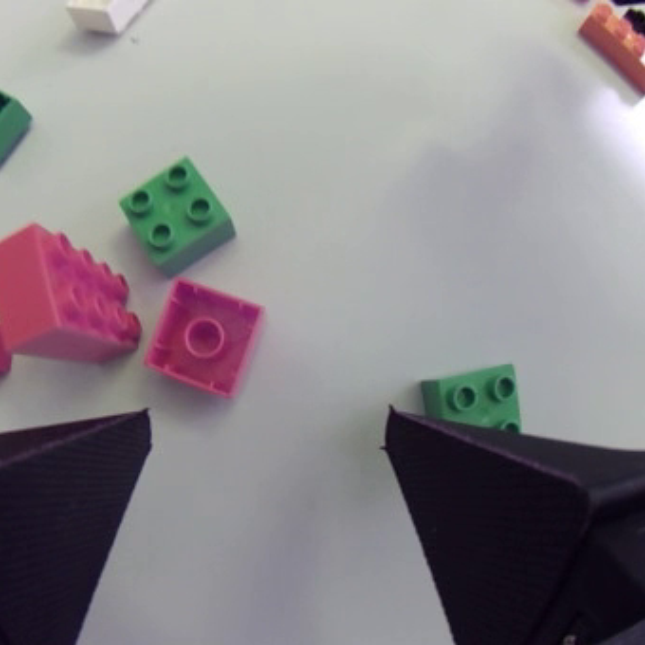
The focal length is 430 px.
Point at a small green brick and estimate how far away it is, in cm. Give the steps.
Position in the image: (181, 224)
Edges: (141, 241), (214, 193)
Span in the image = √((214 − 141)² + (241 − 193)²) = 87 px
Actual span ≈ 3.0 cm
Distance = focal length × actual span / span in the image = 430 × 3.0 / 87 = 14.8 cm
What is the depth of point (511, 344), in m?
0.153
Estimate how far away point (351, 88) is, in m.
0.175
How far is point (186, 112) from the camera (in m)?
0.176
